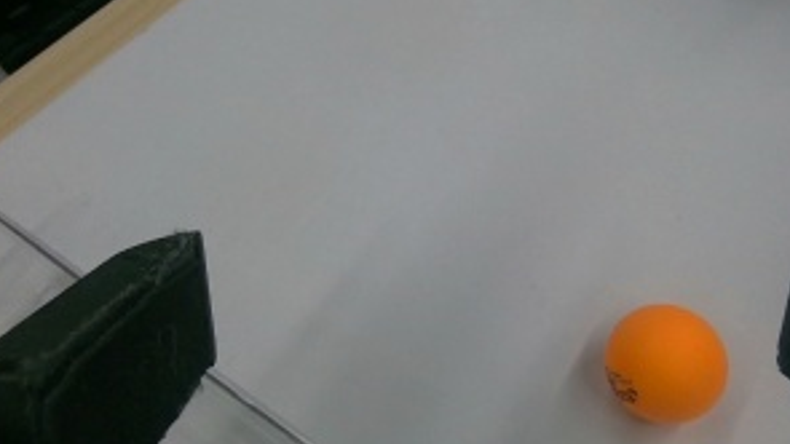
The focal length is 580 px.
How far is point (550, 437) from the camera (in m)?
0.208
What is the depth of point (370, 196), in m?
0.284
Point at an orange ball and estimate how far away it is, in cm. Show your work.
Pixel: (668, 357)
Endpoints: (606, 363), (727, 363)
Apparent span = 727 - 606 = 121 px
Physical span ~ 3.8 cm
Distance from the camera = focal length * physical span / apparent span = 580 * 3.8 / 121 = 18.2 cm
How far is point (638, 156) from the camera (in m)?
0.276
